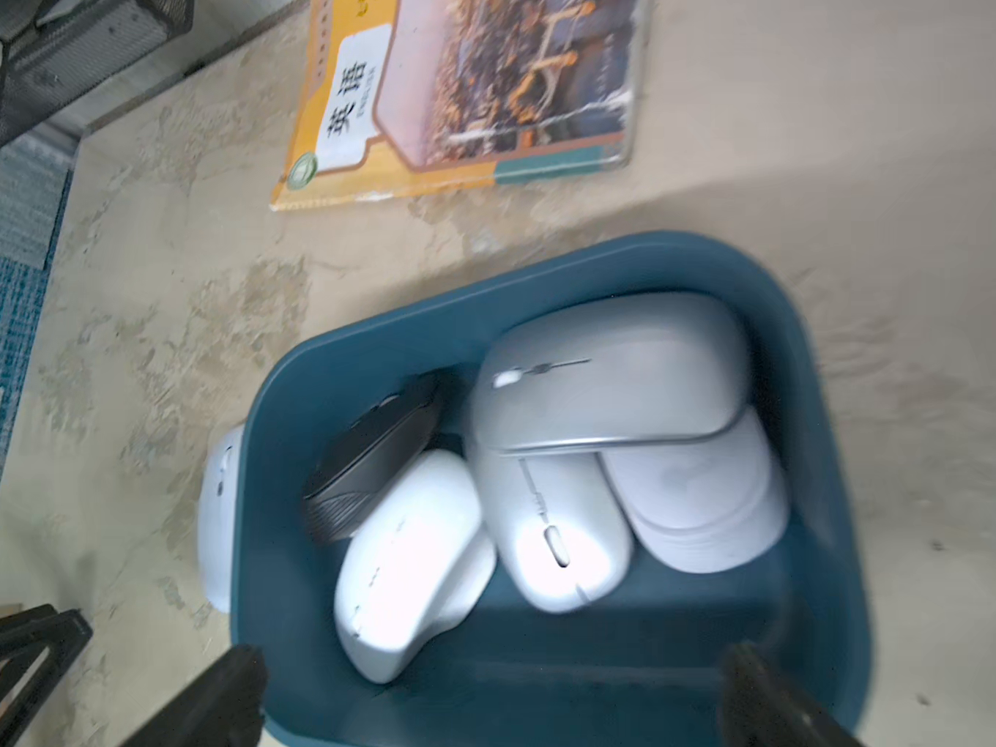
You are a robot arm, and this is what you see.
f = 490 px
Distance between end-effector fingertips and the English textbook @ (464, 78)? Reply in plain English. From the end effector fingertips to the English textbook @ (464, 78) it is 30.9 cm.
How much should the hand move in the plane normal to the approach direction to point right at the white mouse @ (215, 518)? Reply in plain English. The alignment correction needed for the white mouse @ (215, 518) in the gripper's own frame is 17.6 cm to the left and 11.4 cm down.
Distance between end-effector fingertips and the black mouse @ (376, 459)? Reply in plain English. From the end effector fingertips to the black mouse @ (376, 459) it is 15.1 cm.
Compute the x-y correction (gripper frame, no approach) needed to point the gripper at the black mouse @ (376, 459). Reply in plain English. Aligning the claw with the black mouse @ (376, 459) in the gripper frame takes 5.6 cm to the left and 4.1 cm down.
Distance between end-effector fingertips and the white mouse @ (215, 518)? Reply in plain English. From the end effector fingertips to the white mouse @ (215, 518) it is 27.9 cm.
